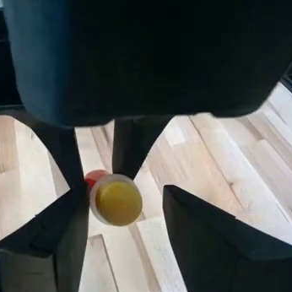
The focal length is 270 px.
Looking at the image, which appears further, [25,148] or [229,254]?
[25,148]

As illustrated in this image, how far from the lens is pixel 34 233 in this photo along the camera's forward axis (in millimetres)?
62

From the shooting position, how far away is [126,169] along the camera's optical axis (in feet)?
0.442

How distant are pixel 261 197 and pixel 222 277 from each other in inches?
12.91

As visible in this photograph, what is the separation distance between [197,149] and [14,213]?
26.5cm

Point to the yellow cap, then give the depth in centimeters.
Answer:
(116,200), 9.5 centimeters

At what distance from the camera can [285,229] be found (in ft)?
1.136

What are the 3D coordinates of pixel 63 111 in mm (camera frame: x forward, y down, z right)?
(43, -6, -13)

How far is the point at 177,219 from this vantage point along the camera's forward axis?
0.093 metres

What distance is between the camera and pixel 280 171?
0.396m

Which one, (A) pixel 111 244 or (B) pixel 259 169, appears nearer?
(A) pixel 111 244

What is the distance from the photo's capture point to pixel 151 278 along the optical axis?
0.989 ft

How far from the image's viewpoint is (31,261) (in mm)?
44

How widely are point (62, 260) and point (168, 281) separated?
0.269 meters

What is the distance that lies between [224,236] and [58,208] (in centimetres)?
4.5

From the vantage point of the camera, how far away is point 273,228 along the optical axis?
1.137 feet

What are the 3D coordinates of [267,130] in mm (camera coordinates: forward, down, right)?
(437, -23, 177)

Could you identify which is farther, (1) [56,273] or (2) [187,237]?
(2) [187,237]
